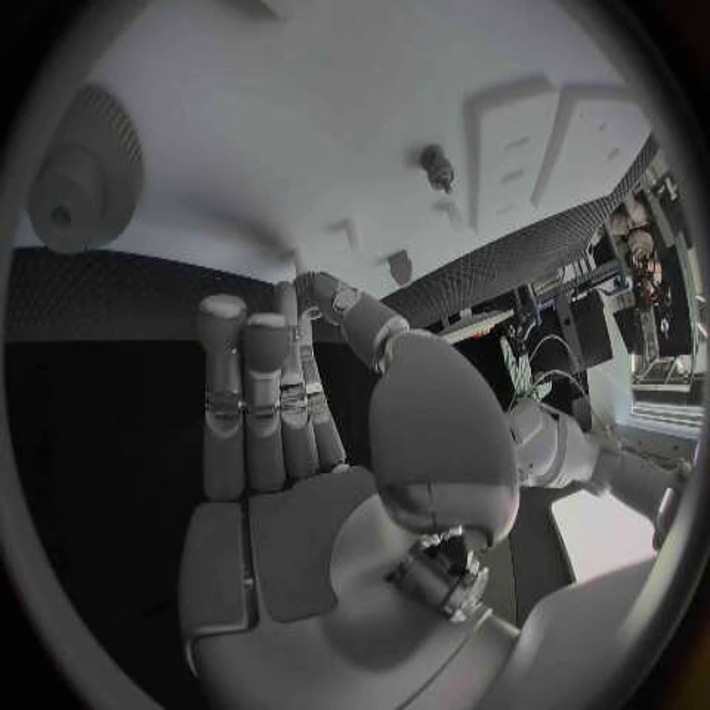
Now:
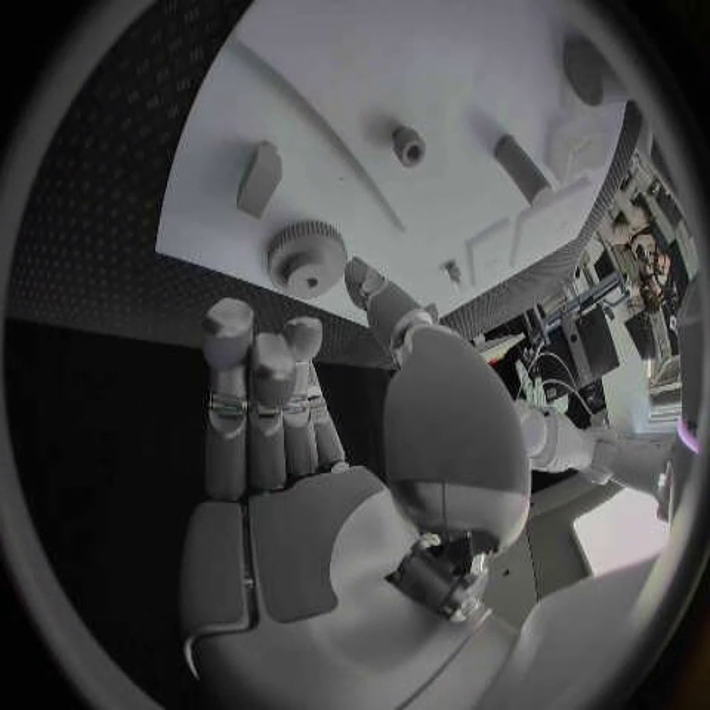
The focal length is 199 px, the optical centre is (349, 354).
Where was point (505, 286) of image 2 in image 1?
[513, 243]
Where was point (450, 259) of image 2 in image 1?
[431, 144]
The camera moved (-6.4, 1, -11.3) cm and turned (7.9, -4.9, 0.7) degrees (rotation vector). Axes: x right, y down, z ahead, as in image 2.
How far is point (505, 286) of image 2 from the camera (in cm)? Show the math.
Match in image 1: (513, 243)
Lens distortion: too large to triangulate
Depth ≈ 30.0 cm
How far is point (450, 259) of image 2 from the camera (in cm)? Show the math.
Match in image 1: (431, 144)
Lens distortion: too large to triangulate
Depth ≈ 19.2 cm
